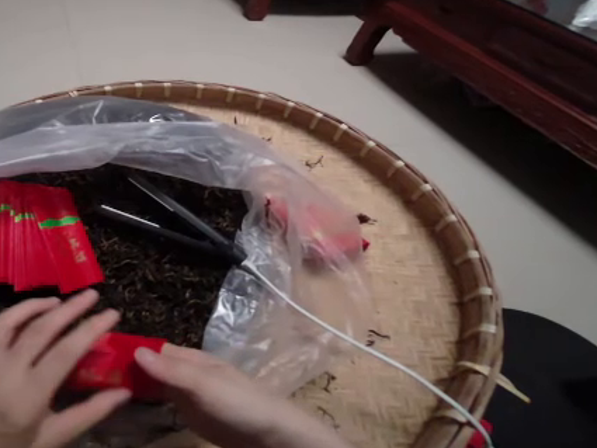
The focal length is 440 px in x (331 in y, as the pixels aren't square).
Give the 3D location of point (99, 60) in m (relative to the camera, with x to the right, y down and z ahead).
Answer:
(-0.638, -0.700, 1.241)

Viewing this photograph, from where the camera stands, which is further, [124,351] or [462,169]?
[462,169]

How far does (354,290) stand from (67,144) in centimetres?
32.8

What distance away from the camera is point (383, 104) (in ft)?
5.372

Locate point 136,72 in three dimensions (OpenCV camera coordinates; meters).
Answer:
(-0.509, -0.639, 1.263)

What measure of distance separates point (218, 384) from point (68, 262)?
0.196m

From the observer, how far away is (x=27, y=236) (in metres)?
0.373

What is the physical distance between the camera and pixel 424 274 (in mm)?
626

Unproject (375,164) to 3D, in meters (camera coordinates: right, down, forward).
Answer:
(0.110, -0.117, 0.675)

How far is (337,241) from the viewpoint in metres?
0.492

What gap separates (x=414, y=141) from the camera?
5.049ft

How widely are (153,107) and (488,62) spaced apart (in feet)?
4.258

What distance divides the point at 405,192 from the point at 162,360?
454mm

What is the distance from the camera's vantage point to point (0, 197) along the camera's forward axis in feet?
1.209

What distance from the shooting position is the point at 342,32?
6.235 ft

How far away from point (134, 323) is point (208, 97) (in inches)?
18.02

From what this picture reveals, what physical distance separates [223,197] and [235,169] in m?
0.053

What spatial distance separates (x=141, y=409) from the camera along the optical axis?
38.6 centimetres

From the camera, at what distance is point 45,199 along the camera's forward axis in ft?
1.308
